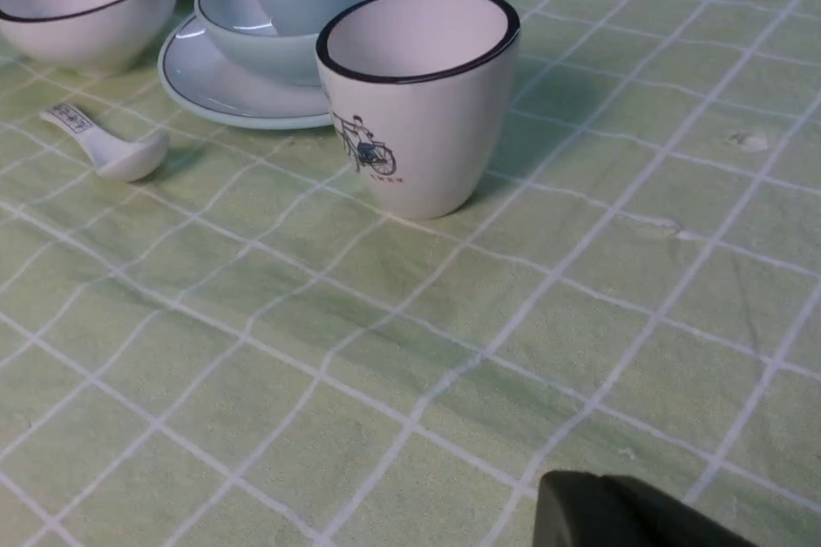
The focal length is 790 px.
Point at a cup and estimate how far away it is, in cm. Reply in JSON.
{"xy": [416, 53], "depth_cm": 33.8}
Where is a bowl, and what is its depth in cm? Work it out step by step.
Pixel: (86, 36)
Edge pixels: (3, 36), (156, 36)
Apparent size = 156 − 3 = 153 px
Physical size ≈ 8.5 cm
Distance = focal length × physical size ÷ apparent size = 790 × 8.5 ÷ 153 = 43.9 cm
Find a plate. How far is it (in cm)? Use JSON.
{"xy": [226, 95], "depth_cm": 43.1}
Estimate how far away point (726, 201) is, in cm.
32.0
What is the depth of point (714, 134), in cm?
35.2
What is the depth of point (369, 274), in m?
0.323
